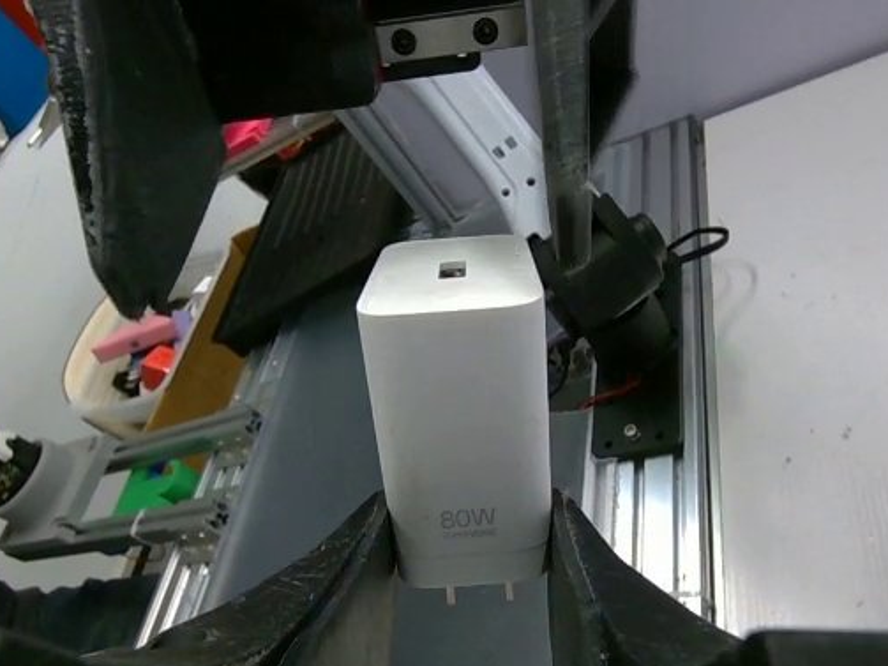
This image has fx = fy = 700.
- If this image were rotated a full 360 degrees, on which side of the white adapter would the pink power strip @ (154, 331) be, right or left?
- left
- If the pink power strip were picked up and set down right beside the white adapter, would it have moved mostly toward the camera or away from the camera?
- toward the camera
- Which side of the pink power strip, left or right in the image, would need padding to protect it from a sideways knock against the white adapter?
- right
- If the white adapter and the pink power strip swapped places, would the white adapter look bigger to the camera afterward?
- no
